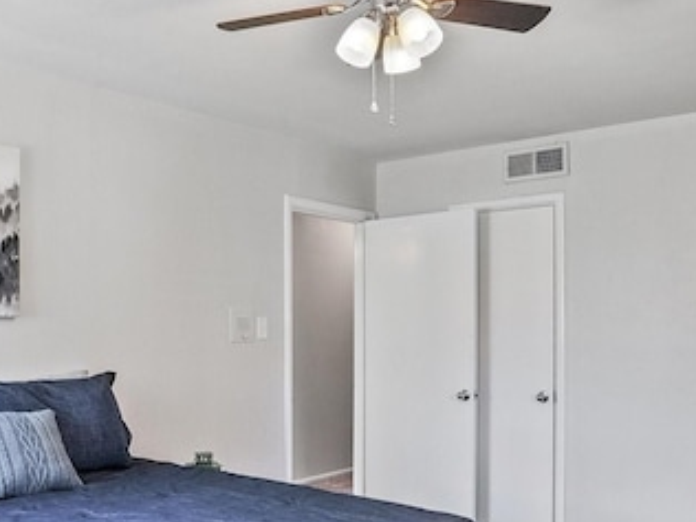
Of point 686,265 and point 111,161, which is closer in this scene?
point 111,161

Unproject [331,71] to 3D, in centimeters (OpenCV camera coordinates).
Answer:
(-8, -80, 354)

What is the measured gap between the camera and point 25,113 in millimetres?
3345

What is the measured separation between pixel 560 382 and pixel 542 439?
0.34 meters

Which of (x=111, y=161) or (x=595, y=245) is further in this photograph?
(x=595, y=245)

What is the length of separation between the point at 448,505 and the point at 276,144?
2.32m

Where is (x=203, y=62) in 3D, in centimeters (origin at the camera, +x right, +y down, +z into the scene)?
(-60, -81, 335)

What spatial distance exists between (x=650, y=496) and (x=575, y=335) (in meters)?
0.91

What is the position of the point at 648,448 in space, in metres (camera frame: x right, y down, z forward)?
(1.54, 0.98, 4.41)

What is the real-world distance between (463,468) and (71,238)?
2618 millimetres

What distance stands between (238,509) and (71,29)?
1.81 m

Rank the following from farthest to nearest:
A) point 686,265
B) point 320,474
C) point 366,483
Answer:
1. point 320,474
2. point 366,483
3. point 686,265

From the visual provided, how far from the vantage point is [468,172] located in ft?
16.8

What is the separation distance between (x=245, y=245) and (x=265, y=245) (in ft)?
0.51

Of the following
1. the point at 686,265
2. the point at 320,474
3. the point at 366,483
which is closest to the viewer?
the point at 686,265

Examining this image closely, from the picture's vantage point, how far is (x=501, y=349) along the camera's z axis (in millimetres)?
4945

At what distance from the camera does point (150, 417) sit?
12.4 feet

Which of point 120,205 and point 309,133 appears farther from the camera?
point 309,133

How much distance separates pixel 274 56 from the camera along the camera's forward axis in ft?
10.9

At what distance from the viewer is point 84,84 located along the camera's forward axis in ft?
11.8

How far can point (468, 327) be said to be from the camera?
189 inches

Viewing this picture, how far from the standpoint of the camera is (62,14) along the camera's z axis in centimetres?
280

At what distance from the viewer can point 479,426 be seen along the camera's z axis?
16.0 feet
